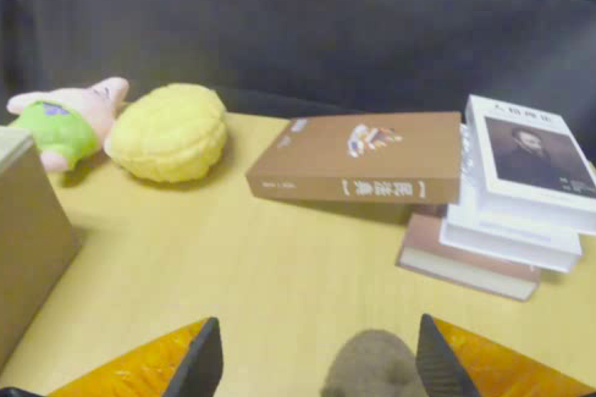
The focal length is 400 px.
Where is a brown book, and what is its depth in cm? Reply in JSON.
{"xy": [358, 161], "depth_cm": 47.7}
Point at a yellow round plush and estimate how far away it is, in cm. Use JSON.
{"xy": [169, 133], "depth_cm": 48.1}
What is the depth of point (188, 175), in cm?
51.0
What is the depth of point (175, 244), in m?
0.437
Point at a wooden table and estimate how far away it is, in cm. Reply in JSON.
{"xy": [279, 280], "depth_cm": 41.1}
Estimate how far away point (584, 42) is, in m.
0.604
